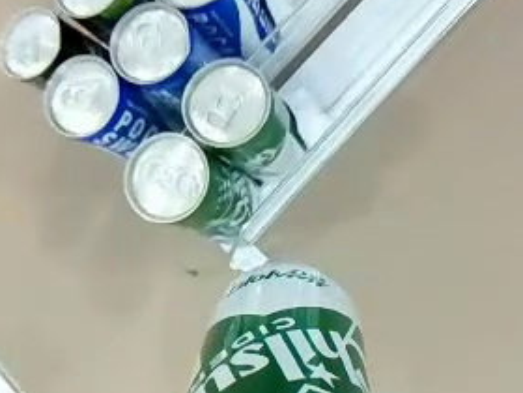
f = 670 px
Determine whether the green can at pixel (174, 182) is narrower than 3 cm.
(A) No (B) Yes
(A) No
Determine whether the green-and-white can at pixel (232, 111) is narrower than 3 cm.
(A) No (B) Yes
(A) No
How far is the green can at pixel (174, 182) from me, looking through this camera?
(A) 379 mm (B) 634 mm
(A) 379 mm
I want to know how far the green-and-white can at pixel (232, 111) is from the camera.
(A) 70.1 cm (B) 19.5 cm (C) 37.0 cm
(C) 37.0 cm
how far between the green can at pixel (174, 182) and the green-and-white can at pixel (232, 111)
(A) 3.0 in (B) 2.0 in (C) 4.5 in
(B) 2.0 in
